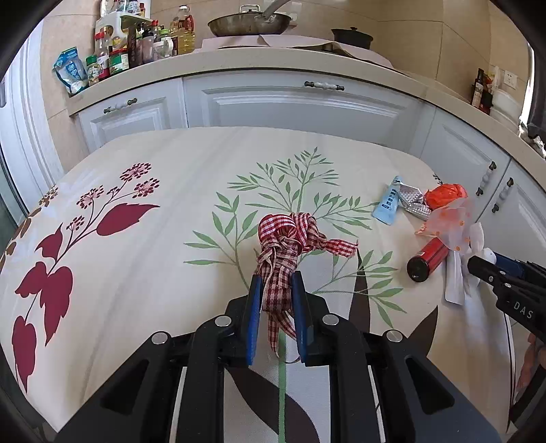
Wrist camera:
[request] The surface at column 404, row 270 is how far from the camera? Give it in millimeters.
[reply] 155 mm.
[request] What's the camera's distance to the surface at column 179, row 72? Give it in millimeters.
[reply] 382 mm.
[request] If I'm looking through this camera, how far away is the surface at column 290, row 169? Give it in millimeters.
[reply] 260 mm.
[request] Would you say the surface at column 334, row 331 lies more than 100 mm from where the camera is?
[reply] No.
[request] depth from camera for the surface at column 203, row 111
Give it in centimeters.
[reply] 49.7 cm.
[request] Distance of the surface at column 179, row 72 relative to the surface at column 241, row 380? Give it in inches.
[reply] 24.0 in.
